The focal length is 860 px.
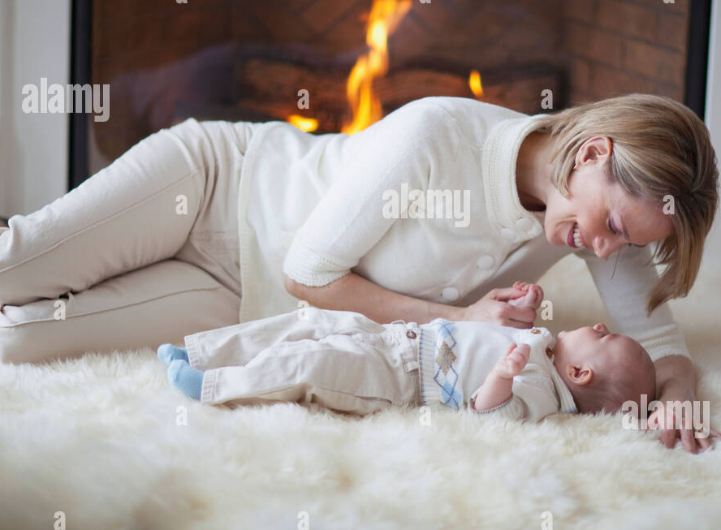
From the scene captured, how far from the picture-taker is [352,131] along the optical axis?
8.50ft

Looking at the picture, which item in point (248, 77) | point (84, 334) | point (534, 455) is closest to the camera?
point (534, 455)

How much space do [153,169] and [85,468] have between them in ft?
2.23

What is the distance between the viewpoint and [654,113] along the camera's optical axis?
1.19 metres

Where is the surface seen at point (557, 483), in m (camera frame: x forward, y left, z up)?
(0.94, -0.22, -0.24)

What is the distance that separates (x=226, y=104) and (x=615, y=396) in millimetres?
1705

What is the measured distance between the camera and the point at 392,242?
1.38 metres

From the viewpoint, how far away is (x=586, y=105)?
1.32 meters

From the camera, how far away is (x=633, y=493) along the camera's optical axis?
96cm

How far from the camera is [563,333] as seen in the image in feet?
4.16

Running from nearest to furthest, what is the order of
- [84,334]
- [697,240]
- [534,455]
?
[534,455] < [697,240] < [84,334]

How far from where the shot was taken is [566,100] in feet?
8.32

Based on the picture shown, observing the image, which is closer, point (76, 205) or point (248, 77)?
point (76, 205)

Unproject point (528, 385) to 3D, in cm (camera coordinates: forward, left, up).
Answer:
(115, -23, -16)

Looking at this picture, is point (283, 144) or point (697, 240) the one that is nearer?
point (697, 240)

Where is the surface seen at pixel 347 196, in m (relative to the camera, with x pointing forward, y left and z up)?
(1.32, 0.02, 0.11)

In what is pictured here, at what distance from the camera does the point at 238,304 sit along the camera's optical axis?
155cm

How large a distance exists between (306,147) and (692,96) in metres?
1.30

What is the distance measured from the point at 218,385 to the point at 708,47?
70.2 inches

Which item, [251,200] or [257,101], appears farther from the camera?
[257,101]

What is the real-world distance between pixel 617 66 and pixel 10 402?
193cm

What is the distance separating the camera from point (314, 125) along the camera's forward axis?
261 cm

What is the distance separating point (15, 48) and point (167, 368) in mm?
1492
